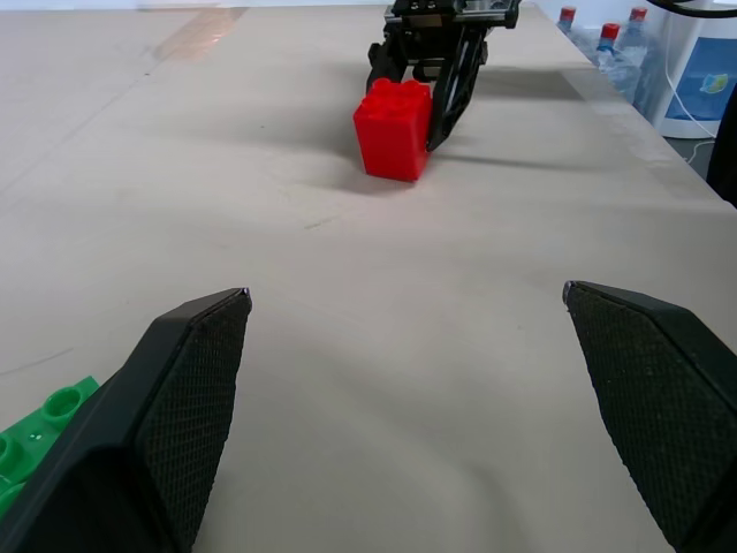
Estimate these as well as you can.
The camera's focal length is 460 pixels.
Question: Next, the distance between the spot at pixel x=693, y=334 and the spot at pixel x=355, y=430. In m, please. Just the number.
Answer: 0.095

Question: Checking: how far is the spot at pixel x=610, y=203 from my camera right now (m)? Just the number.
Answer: 0.228

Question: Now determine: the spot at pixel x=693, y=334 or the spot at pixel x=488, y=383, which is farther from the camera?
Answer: spot at pixel x=488, y=383

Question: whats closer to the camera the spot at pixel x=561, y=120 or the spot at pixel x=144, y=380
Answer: spot at pixel x=144, y=380

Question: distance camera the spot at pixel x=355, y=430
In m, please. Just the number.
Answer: 0.138

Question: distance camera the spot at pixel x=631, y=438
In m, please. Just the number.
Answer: 0.077

